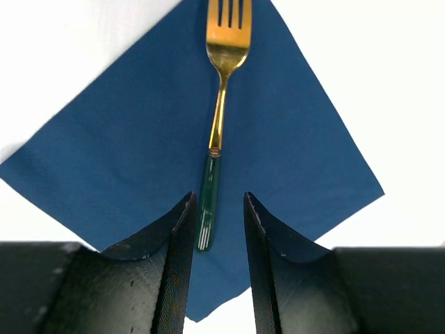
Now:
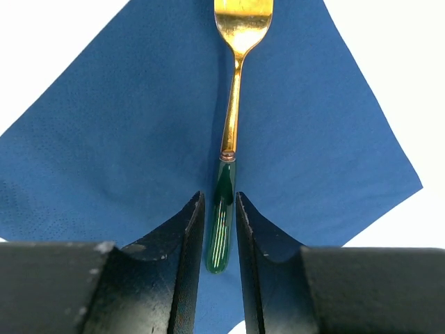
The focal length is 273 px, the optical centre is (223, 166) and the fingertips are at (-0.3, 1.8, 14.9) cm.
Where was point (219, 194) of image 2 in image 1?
[205, 182]
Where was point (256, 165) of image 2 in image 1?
[238, 162]
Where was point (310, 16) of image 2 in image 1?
[283, 48]
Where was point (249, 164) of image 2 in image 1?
[232, 160]
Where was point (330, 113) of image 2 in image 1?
[300, 124]
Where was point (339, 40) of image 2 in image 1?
[307, 67]
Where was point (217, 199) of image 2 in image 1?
[204, 187]
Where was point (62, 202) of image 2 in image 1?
[83, 181]
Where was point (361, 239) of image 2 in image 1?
[332, 236]
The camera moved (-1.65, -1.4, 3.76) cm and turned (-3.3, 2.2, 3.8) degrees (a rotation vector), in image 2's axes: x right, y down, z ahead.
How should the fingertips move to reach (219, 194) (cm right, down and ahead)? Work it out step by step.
In image 1: (205, 182)
Lens distortion: small
Without the rotation = (205, 182) rotated by (3.3, -2.2, -3.8) degrees = (195, 168)
Parallax in y = 168 − 194 = -26 px
Pixels from centre = 168 − 166 = 2 px
Depth = (focal length × move down − pixels from centre × move ahead) / parallax = (273 × (-1.4) − 2 × 3.76) / (-26) = (-382.2 − 7.52) / (-26) = -389.72 / (-26) = 15.0 cm
Right of the camera = (x − centre x) × depth / focal length = (219 − 223) × 15.0 / 273 = -0.2 cm
Down from the camera = (y − centre y) × depth / focal length = (194 − 166) × 15.0 / 273 = 1.5 cm
Offset = (right, down, depth) − fingertips = (-0.2, 1.5, 15.0) − (-0.3, 1.8, 14.9) = (0.1, -0.3, 0.1) cm
Between the fingers? yes
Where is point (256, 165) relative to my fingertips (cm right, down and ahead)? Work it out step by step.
In image 1: (238, 162)
Lens distortion: small
Without the rotation = (238, 162) rotated by (3.3, -2.2, -3.8) degrees = (227, 146)
Parallax in x = 227 − 256 = -29 px
Pixels from centre = 227 − 223 = 4 px
Depth = (focal length × move right − pixels from centre × move ahead) / parallax = (273 × (-1.65) − 4 × 3.76) / (-29) = (-450.45 − 15.04) / (-29) = -465.49 / (-29) = 16.1 cm
Right of the camera = (x − centre x) × depth / focal length = (256 − 223) × 16.1 / 273 = 1.9 cm
Down from the camera = (y − centre y) × depth / focal length = (165 − 166) × 16.1 / 273 = -0.1 cm
Offset = (right, down, depth) − fingertips = (1.9, -0.1, 16.1) − (-0.3, 1.8, 14.9) = (2.2, -1.9, 1.2) cm
Between the fingers? no
